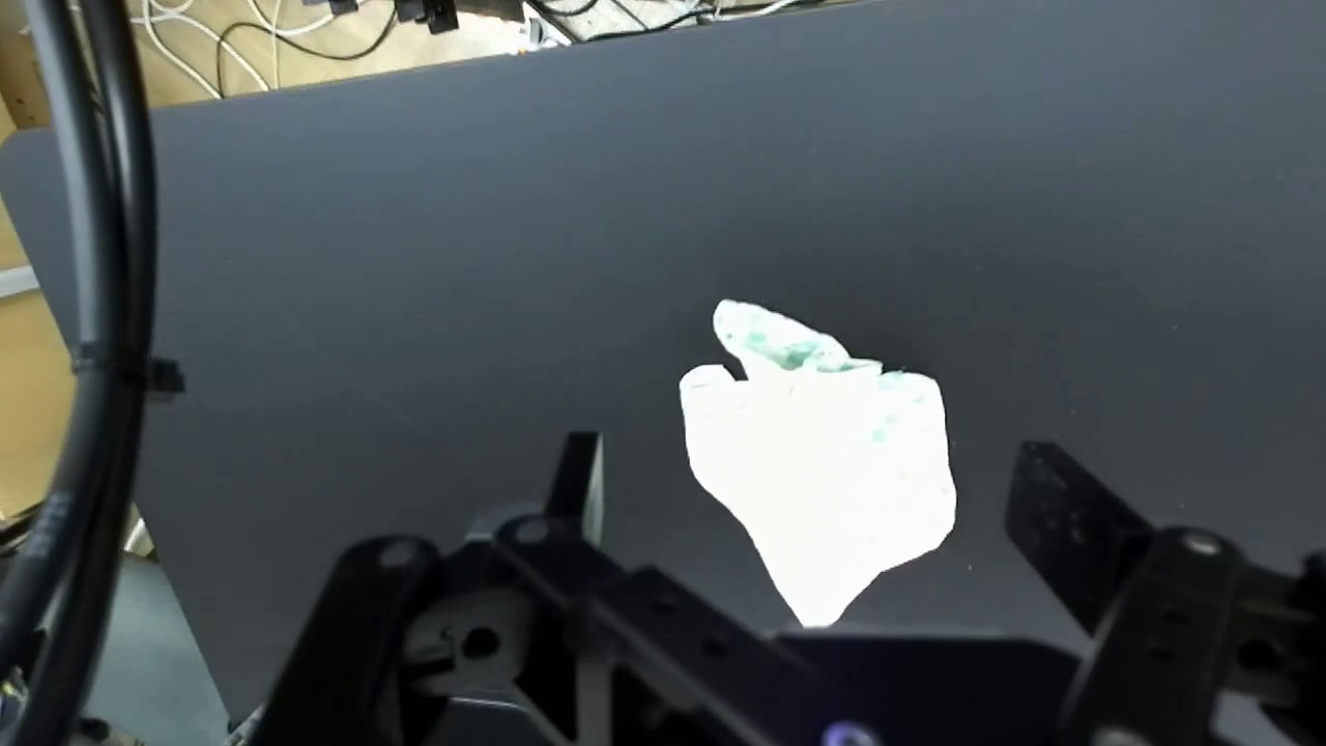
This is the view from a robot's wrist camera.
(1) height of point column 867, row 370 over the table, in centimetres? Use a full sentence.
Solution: Measured up from the table, point column 867, row 370 is at 2.4 cm.
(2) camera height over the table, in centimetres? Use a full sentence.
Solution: The camera is 45.9 cm above the table.
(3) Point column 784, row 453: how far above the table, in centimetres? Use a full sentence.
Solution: Measured up from the table, point column 784, row 453 is at 2.1 cm.
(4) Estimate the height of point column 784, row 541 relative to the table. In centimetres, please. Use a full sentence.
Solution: Measured up from the table, point column 784, row 541 is at 3.2 cm.
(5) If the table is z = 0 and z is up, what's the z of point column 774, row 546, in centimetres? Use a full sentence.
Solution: Point column 774, row 546 is 3.1 cm above the table.
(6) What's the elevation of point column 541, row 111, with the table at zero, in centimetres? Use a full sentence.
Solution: Relative to the table, the height of point column 541, row 111 is 0.0 cm.
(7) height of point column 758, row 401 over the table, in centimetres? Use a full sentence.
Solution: Point column 758, row 401 is 1.5 cm above the table.
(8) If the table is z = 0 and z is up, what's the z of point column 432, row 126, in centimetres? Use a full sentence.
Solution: Relative to the table, the height of point column 432, row 126 is 0.0 cm.
